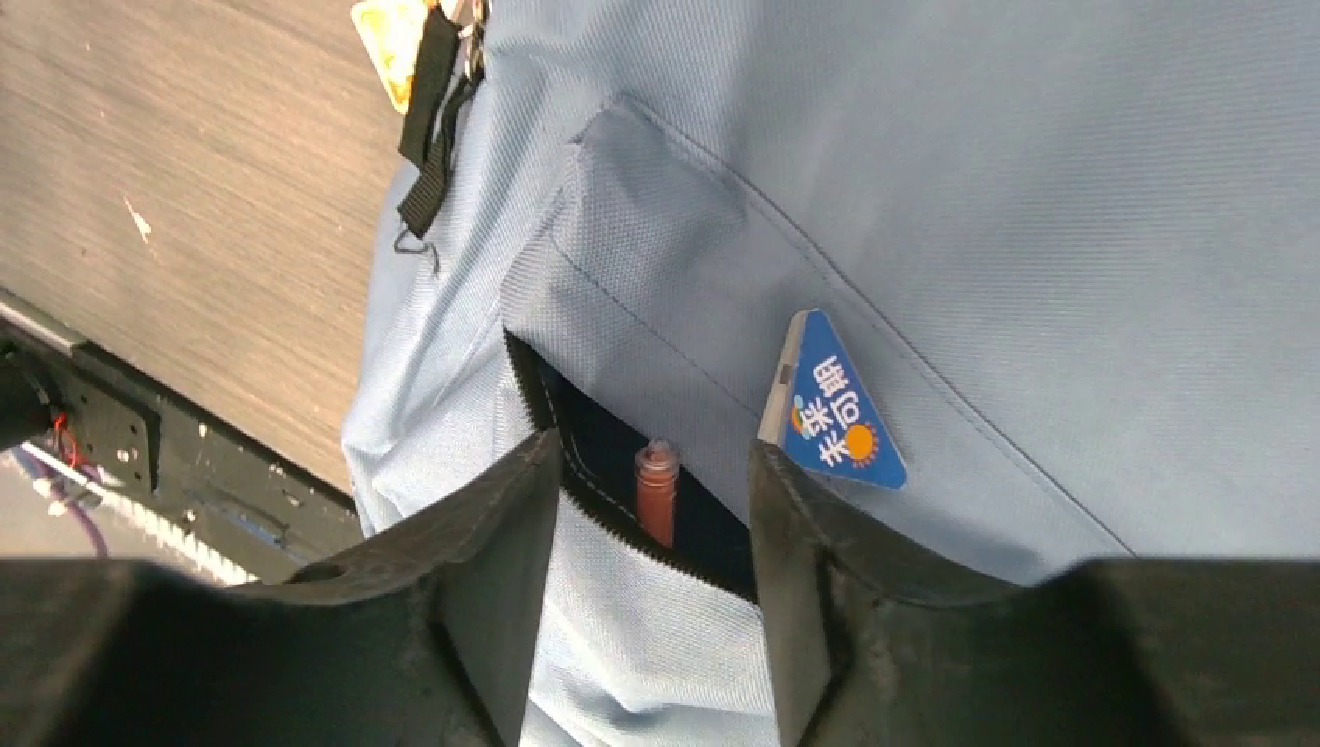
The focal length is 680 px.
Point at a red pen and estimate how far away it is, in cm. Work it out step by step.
Position in the image: (657, 492)
Edge pixels: (657, 439), (657, 542)
Apparent span = 542 - 439 = 103 px
True span ≈ 2.5 cm
Depth = focal length · true span / apparent span = 680 · 2.5 / 103 = 16.5 cm
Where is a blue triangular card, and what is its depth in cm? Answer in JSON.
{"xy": [835, 414], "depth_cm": 16.4}
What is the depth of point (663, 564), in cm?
15.7
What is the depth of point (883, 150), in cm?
14.7
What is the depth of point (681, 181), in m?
0.154
